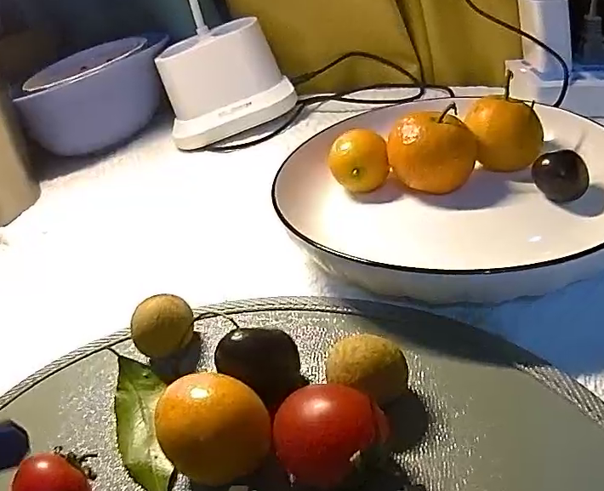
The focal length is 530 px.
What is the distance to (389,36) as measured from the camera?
417 mm

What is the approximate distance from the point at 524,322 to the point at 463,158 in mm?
92

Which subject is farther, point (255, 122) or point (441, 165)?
point (255, 122)

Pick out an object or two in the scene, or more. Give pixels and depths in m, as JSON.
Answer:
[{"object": "round grey mat", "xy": [587, 488], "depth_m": 0.119}, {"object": "bigger red tomato", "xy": [323, 433], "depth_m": 0.127}, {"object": "orange citrus", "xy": [213, 429], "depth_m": 0.134}, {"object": "green leaf", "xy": [138, 429], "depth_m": 0.172}, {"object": "white plate", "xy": [461, 271], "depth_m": 0.166}, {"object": "pale bowl", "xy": [87, 94], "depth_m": 0.393}]

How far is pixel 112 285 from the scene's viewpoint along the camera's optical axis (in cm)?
26.6

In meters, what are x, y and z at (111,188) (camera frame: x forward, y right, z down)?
(0.379, -0.143, -0.048)

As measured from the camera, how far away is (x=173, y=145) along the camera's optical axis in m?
0.43

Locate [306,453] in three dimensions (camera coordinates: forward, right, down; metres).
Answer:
(0.127, 0.001, 0.053)

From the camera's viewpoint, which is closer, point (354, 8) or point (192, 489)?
point (192, 489)

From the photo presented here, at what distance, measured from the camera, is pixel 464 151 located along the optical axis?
23.9cm

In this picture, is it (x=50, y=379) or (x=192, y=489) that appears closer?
(x=192, y=489)

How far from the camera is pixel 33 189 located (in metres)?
0.40

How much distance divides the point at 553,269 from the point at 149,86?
1.247 ft

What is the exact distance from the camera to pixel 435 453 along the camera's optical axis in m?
0.14

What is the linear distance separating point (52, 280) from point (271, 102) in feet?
0.69

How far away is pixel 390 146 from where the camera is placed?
255mm

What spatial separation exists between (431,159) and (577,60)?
221 mm

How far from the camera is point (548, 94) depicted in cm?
32.5
